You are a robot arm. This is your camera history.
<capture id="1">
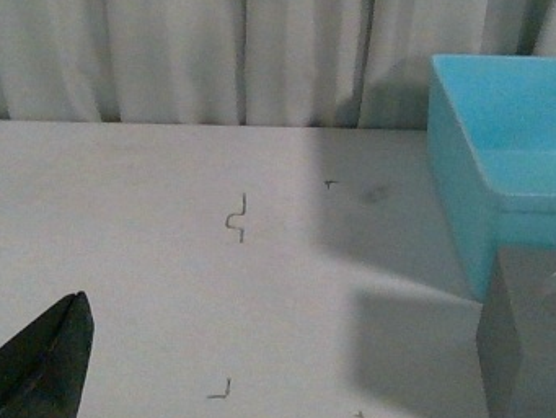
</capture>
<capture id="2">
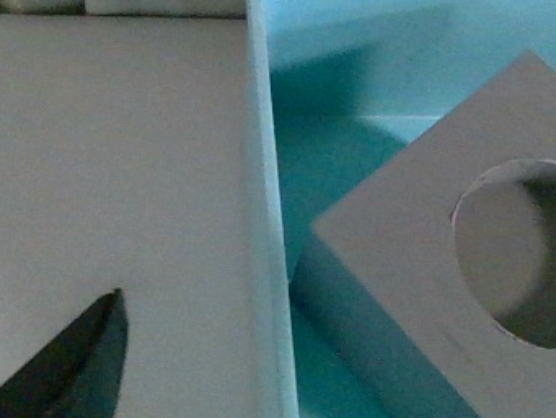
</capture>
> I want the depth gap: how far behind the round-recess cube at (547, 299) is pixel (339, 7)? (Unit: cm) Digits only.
3.5
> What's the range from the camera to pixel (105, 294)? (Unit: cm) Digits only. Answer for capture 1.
48.7
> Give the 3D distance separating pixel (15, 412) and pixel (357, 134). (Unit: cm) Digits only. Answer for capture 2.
21.4
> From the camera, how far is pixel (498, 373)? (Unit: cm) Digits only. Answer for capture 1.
38.3
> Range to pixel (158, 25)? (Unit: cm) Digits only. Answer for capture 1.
61.4
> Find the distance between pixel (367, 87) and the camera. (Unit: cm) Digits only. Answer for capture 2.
25.4
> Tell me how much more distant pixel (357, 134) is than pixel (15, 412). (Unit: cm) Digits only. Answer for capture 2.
19.8
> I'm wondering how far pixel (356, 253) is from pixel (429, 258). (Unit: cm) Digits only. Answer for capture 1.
5.8
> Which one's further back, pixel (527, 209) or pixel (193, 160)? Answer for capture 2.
pixel (193, 160)
